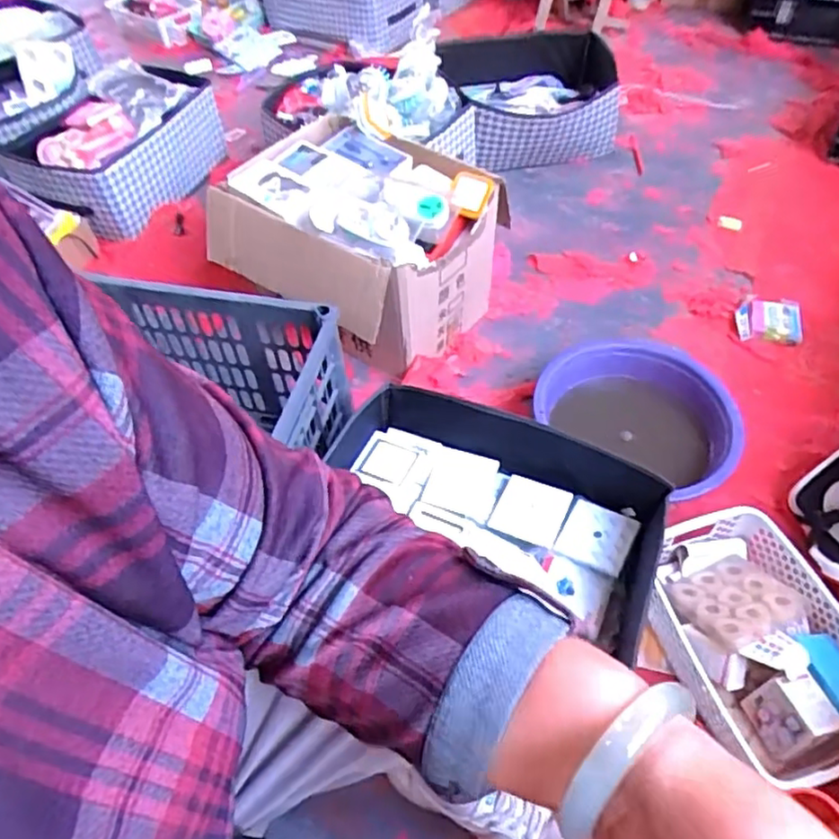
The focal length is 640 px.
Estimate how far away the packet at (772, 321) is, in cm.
117.7
